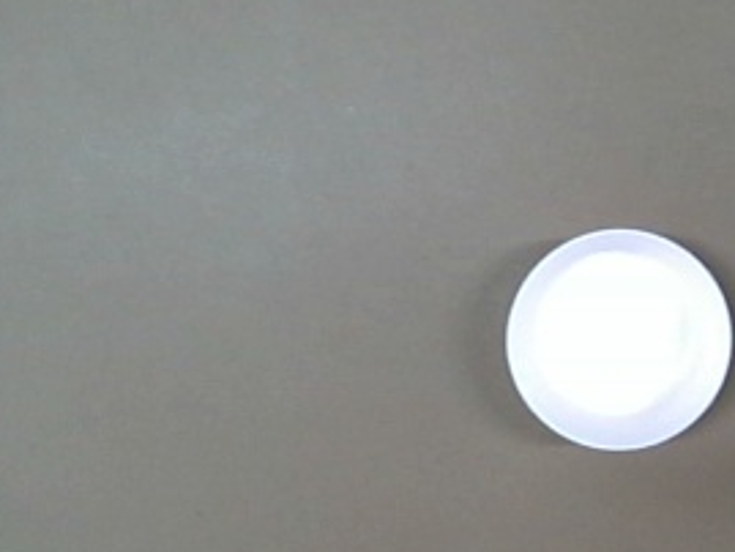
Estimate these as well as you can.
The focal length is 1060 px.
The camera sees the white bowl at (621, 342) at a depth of 0.591 m.
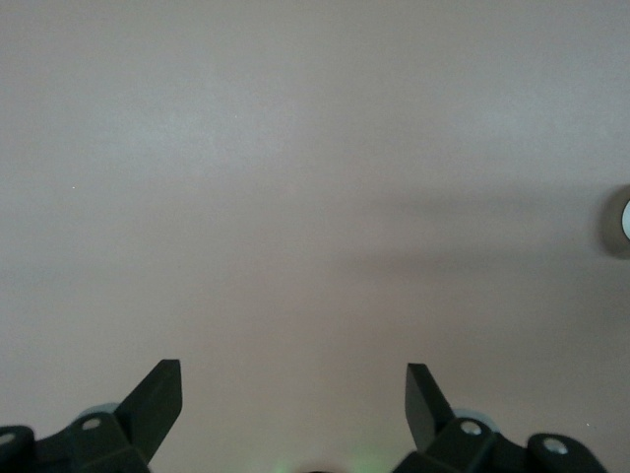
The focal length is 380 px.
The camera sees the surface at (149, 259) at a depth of 0.618 m.
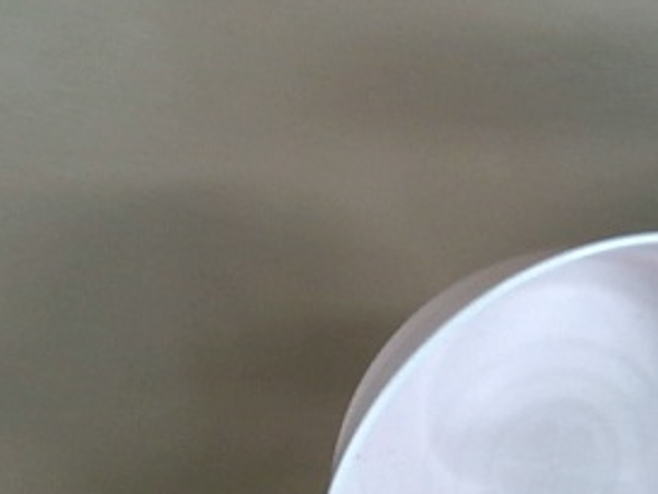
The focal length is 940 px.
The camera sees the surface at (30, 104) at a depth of 0.281 m.
